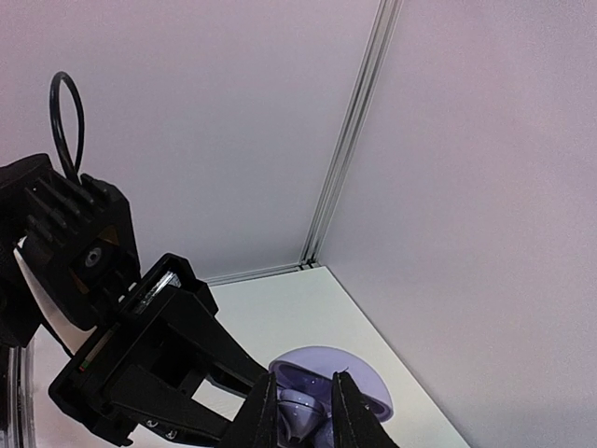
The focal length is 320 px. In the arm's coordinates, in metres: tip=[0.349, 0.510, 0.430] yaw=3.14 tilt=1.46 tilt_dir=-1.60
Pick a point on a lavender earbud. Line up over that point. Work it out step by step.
Lavender earbud: at (305, 413)
Spot straight below the gripper: (300, 392)
Offset right in the picture ≈ 0.002 m
Offset up in the picture ≈ -0.006 m
Picture right, in the arm's axes = (cos(yaw), sin(yaw)) = (cos(3.14), sin(3.14)) = (-1.000, 0.002)
Picture up, in the arm's axes = (-sin(yaw), cos(yaw)) = (-0.002, -1.000)
Move = offset right × picture right + offset up × picture up = 0.002 × (-1.000, 0.002) + (-0.006) × (-0.002, -1.000) = (-0.002, 0.006) m
Target = tip + move = (0.349, 0.510) + (-0.002, 0.006) = (0.347, 0.516) m
Distance to move = √((-0.002)² + 0.006²) = 0.006 m
Lined up already (within 0.02 m)? 0.006 < 0.02, so yes
